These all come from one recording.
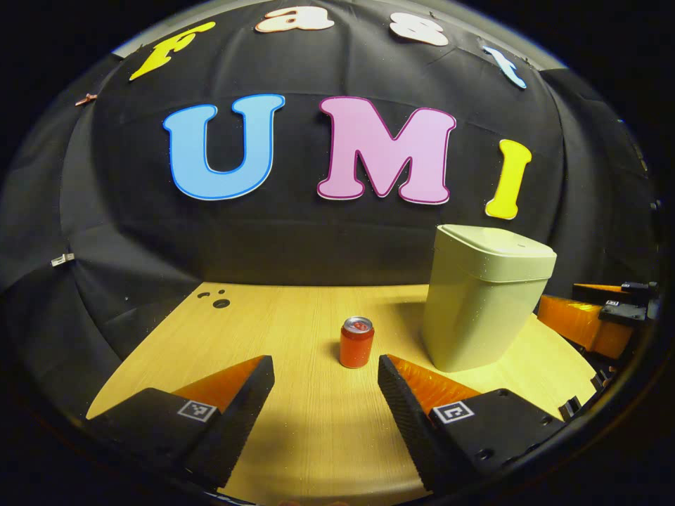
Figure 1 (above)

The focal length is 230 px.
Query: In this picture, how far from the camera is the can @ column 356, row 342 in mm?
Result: 364 mm
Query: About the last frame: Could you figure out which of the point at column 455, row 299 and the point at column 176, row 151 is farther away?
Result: the point at column 176, row 151
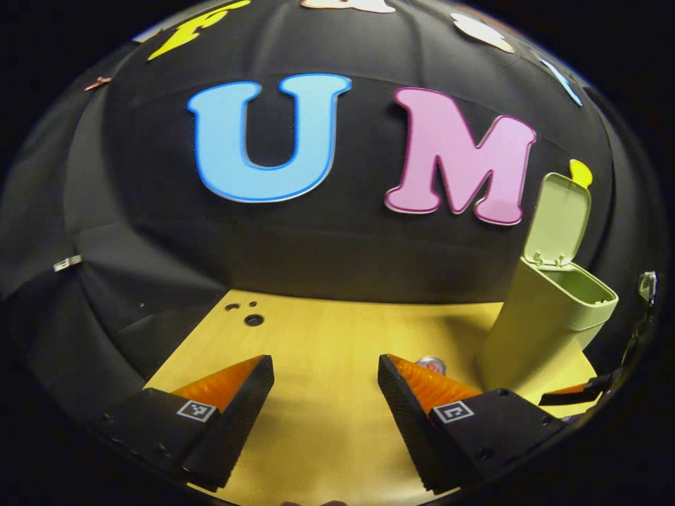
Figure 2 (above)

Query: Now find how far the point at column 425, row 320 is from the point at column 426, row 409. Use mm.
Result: 550 mm
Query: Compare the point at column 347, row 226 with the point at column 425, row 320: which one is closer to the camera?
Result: the point at column 347, row 226
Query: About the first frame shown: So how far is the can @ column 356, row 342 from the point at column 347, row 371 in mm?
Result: 84 mm
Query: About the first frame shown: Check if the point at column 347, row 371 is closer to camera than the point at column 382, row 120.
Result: yes
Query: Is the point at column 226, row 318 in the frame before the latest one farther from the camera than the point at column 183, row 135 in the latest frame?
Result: yes
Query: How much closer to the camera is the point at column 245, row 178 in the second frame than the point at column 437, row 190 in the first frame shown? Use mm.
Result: 123 mm
